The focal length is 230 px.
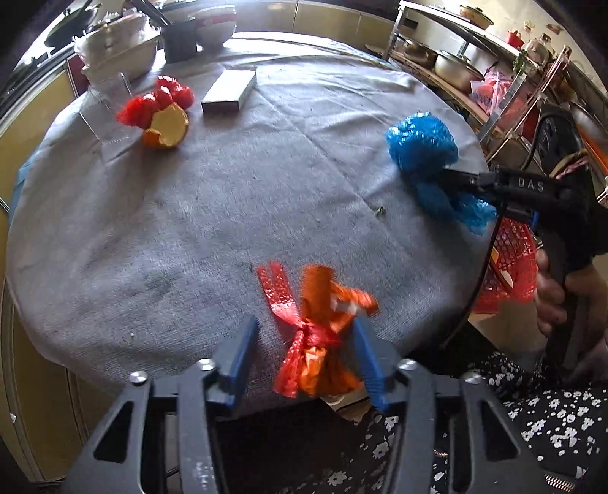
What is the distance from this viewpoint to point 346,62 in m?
0.359

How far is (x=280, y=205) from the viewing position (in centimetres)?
17.1

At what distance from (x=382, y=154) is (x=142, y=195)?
237 mm

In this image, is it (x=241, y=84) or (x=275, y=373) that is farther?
(x=241, y=84)

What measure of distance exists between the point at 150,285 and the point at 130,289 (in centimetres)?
1.7

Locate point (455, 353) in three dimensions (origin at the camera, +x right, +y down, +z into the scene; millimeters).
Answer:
(176, 108, 213)

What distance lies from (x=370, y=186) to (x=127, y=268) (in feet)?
0.684

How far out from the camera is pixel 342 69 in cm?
33.0

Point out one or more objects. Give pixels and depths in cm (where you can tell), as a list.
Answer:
- orange peel [169,127]: 17.4 cm
- red plastic bag [160,101]: 16.8 cm
- grey cloth [213,198]: 16.5 cm
- flat grey box [230,91]: 21.2 cm
- black holder [181,40]

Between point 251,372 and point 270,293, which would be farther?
point 270,293

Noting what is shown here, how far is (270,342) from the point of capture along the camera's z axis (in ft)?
0.425

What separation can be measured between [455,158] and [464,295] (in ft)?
0.404

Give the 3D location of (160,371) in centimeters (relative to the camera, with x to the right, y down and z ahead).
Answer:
(-8.6, 6.7, 10.9)

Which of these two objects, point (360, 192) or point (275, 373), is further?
point (360, 192)

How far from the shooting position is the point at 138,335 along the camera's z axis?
11.5cm

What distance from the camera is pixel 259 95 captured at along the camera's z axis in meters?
0.241

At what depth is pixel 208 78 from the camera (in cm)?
25.8

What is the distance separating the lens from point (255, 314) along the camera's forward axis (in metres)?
0.135
